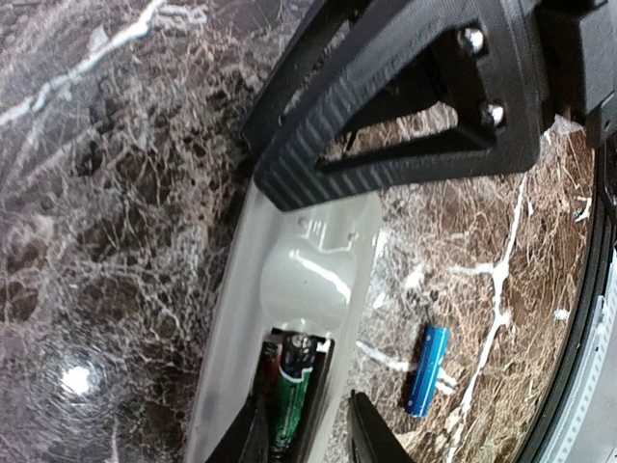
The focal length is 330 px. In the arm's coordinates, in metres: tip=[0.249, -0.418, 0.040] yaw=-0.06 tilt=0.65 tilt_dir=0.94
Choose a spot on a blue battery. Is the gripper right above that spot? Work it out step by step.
Blue battery: at (436, 338)
Where the gripper would land: (308, 408)
Error right in the picture: about 0.067 m
Error up in the picture: about 0.011 m
Picture right, in the arm's axes = (cos(yaw), sin(yaw)) = (cos(-0.06), sin(-0.06)) = (0.998, -0.060)
Picture up, in the arm's axes = (-sin(yaw), cos(yaw)) = (0.060, 0.998)
Move = error right * picture right + error up * picture up = 0.067 * (0.998, -0.060) + 0.011 * (0.060, 0.998) = (0.068, 0.007) m
Target = tip + move = (0.249, -0.418) + (0.068, 0.007) = (0.317, -0.411) m
Distance to move = sqrt(0.068^2 + 0.007^2) = 0.068 m
Lined up (within 0.02 m)? 0.068 >= 0.02, so no
